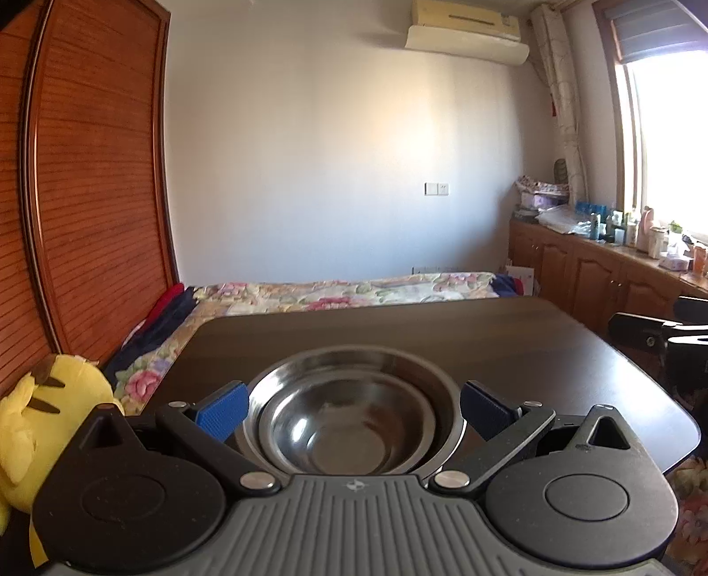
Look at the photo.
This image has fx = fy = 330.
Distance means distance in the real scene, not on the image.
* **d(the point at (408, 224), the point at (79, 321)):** 196.7cm.
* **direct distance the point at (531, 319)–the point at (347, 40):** 218.5cm.
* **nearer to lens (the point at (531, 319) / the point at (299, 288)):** The point at (531, 319).
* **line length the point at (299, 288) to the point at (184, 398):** 117.3cm.
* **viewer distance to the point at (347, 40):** 167.0cm.
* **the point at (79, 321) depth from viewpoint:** 66.5cm.
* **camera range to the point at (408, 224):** 217.2cm.
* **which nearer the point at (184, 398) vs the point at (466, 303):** The point at (184, 398).
